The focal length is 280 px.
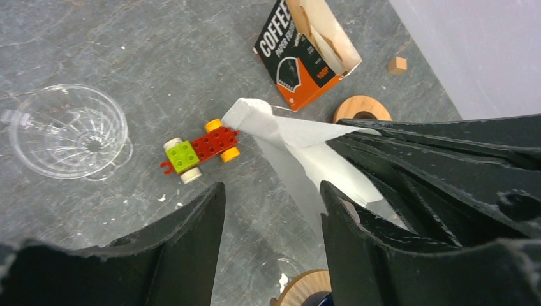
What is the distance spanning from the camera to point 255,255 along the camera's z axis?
15.99 inches

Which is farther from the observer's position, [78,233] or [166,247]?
[78,233]

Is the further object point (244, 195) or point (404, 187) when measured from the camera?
point (244, 195)

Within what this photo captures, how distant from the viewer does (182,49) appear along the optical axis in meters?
0.436

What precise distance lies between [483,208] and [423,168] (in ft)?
0.073

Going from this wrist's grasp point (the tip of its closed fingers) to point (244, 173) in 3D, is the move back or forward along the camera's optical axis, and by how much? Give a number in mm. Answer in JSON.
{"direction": "forward", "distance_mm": 277}

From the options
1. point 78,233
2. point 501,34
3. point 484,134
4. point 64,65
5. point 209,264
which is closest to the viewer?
point 484,134

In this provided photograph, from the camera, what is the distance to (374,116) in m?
0.494

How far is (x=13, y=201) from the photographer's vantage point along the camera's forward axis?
1.089 ft

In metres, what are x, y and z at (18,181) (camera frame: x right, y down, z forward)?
(-0.317, 0.034, 0.337)

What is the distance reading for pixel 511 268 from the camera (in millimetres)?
33

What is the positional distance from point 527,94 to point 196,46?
2.017 feet

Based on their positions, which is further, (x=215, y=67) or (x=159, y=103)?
(x=215, y=67)

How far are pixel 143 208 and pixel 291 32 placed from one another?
31.2 cm

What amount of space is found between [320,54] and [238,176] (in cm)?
21.0

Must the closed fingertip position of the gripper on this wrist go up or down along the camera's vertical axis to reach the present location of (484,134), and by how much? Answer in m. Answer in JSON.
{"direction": "up", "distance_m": 0.025}

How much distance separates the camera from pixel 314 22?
388 mm

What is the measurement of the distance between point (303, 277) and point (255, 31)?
403 mm

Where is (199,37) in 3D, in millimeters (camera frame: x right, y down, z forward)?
(-123, -189, 449)

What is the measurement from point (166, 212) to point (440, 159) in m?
0.363

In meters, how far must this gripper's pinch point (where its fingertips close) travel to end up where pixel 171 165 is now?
0.264

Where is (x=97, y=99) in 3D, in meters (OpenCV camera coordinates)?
(-0.206, -0.063, 0.317)

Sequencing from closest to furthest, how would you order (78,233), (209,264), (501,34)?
(209,264) → (78,233) → (501,34)

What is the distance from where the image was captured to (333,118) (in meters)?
0.483

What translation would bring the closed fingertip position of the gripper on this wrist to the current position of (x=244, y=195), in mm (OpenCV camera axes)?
(-44, 44, 270)

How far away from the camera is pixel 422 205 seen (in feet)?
0.349

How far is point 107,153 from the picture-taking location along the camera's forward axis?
1.203 feet
